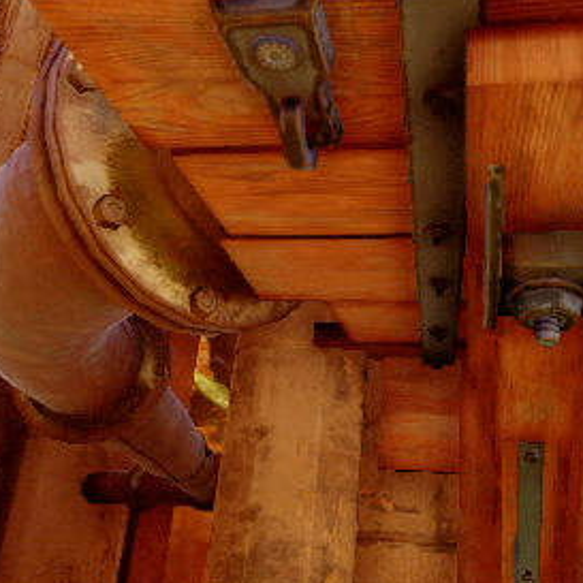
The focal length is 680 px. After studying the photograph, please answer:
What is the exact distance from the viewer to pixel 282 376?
5.74ft

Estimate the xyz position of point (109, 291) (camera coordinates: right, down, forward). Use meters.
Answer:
(-0.34, 0.00, 1.35)

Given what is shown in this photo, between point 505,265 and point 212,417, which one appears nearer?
point 505,265

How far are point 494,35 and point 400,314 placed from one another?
0.89 metres

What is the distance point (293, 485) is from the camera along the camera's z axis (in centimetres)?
164

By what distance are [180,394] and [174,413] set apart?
43.2ft

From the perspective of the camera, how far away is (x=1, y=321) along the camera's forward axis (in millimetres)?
2010

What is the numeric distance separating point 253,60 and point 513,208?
35 cm

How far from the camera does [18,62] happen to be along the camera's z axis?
1329 cm

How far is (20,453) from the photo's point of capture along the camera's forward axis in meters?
11.6

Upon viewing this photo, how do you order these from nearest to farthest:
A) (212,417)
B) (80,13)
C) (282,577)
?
(80,13), (282,577), (212,417)

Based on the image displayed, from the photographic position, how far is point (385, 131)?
0.83 metres

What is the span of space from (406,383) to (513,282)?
34.7 inches

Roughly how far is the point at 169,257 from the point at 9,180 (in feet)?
1.82

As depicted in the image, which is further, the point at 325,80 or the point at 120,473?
the point at 120,473

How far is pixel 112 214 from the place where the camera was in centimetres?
126

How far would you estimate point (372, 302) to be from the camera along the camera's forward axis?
1403mm

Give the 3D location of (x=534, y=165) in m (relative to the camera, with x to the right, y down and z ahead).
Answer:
(0.26, -0.14, 0.71)

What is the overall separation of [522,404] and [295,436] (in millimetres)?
708

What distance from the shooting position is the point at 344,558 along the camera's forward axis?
1575 millimetres

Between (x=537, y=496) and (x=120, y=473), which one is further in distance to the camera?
(x=120, y=473)

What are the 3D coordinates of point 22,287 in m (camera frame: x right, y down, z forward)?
(-0.65, -0.01, 1.75)

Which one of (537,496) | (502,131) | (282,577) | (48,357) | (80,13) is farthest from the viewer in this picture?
(48,357)
